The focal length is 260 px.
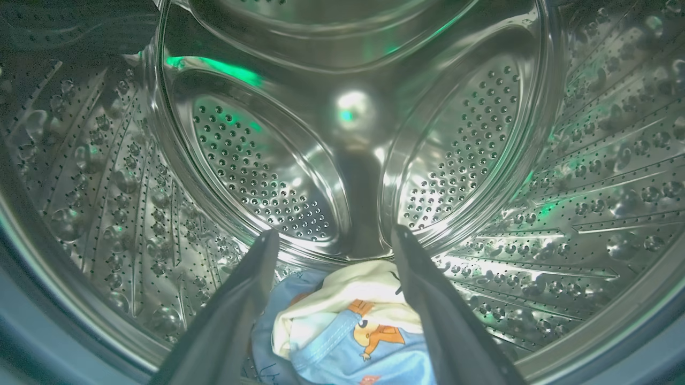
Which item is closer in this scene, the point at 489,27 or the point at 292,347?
the point at 292,347

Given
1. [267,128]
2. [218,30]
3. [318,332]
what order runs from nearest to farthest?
[318,332], [218,30], [267,128]

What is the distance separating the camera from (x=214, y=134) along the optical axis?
363 mm

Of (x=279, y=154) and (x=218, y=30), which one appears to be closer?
(x=218, y=30)

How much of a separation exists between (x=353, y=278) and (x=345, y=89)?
24.9 centimetres

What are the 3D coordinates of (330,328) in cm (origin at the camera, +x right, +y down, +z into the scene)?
(-1.0, 8.4, 17.7)

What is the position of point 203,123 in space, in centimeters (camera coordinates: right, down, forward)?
(-19.7, -11.3, 35.5)

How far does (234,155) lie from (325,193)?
14.5cm

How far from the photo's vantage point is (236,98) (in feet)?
1.145

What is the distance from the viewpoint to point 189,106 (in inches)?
13.46

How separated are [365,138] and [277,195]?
0.527ft

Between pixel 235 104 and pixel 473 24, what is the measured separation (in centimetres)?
31.7

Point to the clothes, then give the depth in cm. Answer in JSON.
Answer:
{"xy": [348, 331], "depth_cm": 17.7}

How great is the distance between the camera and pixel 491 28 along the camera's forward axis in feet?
0.990

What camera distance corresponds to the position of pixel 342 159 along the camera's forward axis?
38.1 cm

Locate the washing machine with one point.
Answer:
(589, 161)

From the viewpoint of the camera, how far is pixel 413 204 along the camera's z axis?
392mm

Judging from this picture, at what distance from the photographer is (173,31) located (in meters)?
0.289

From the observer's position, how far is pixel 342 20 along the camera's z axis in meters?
0.303
